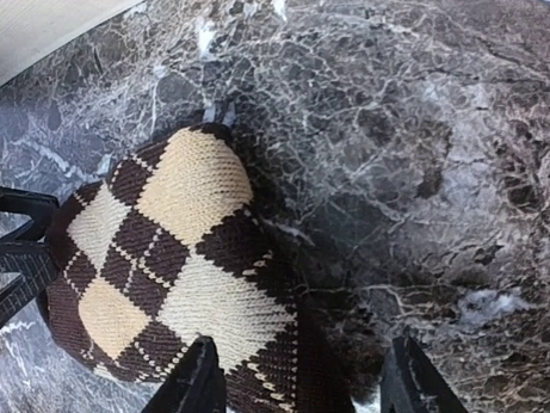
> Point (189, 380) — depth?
Roughly 6.2cm
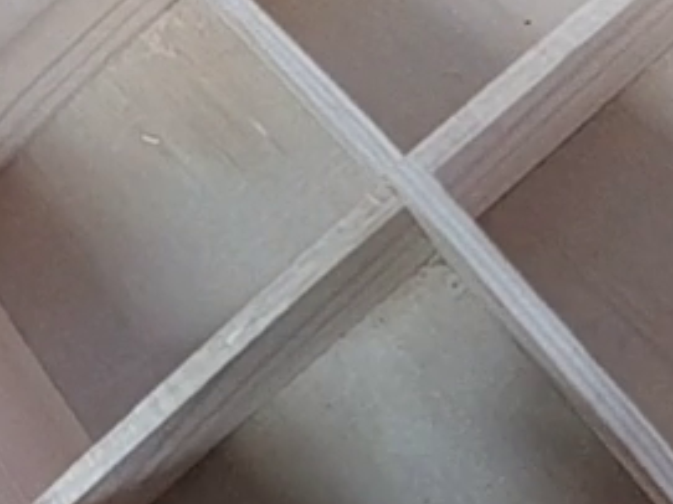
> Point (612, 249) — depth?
Roughly 13.9cm
